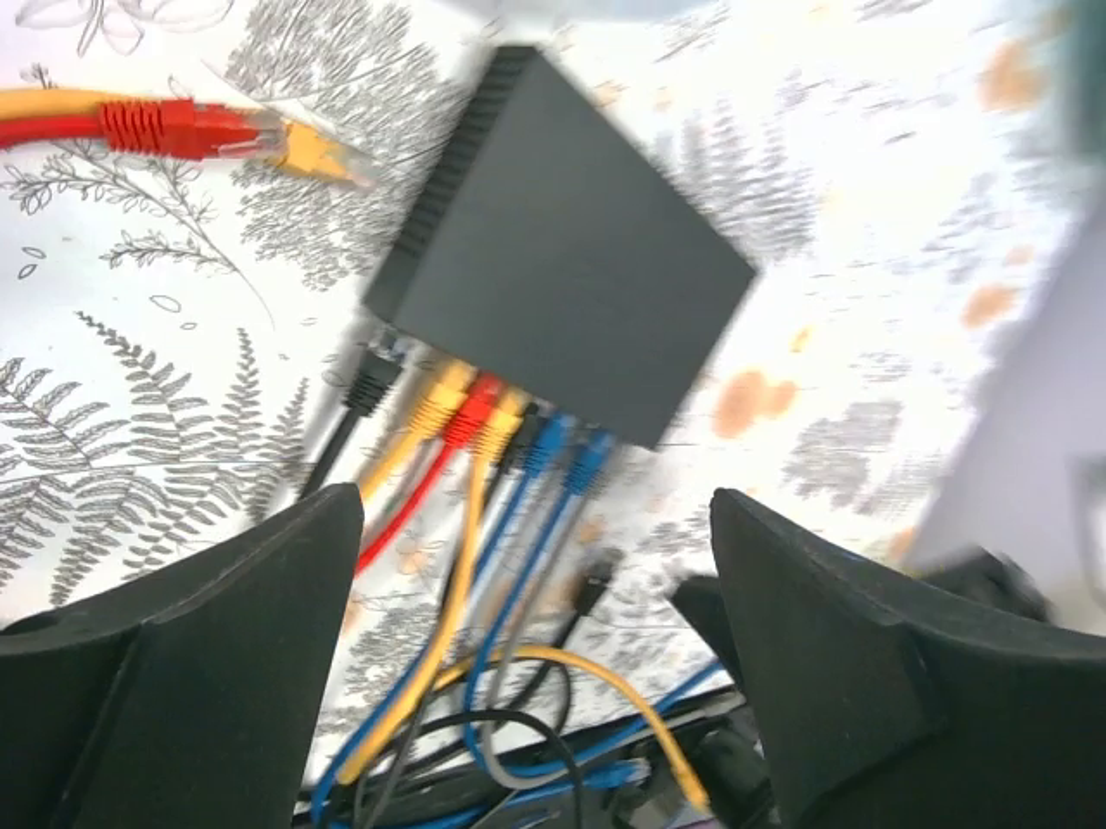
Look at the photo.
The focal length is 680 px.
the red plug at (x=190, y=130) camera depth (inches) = 6.6
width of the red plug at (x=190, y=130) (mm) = 14
